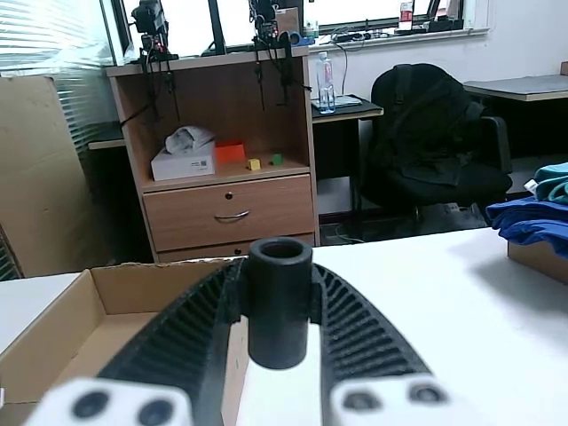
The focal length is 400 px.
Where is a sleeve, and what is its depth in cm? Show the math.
Position in the image: (279, 299)
Edges: (280, 238), (280, 369)
Span in the image = 369 - 238 = 131 px
Physical span ≈ 4.2 cm
Distance = focal length * physical span / span in the image = 400 * 4.2 / 131 = 12.8 cm
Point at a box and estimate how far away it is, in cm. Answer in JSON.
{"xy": [79, 324], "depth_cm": 32.4}
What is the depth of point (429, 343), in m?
0.285
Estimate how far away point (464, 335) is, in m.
0.288
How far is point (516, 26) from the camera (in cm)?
150.9
